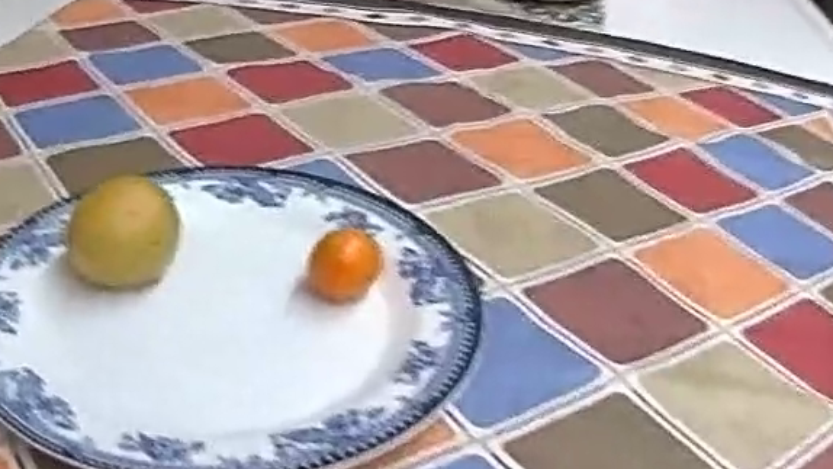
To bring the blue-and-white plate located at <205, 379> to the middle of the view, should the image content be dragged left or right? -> right
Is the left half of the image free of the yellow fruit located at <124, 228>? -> no
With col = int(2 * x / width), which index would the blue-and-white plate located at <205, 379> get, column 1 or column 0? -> column 0
